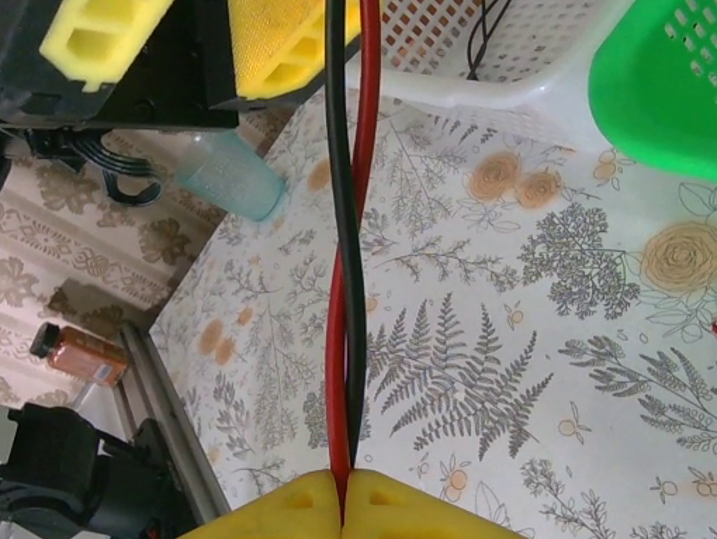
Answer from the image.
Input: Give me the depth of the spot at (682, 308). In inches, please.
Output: The depth is 10.6 in.
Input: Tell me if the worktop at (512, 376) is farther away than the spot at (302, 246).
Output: no
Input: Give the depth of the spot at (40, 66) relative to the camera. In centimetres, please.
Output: It's about 10.5 cm away.
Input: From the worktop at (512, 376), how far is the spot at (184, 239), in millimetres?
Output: They're about 551 mm apart.
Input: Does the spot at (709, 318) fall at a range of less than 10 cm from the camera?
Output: no
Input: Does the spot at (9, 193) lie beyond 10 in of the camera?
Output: yes
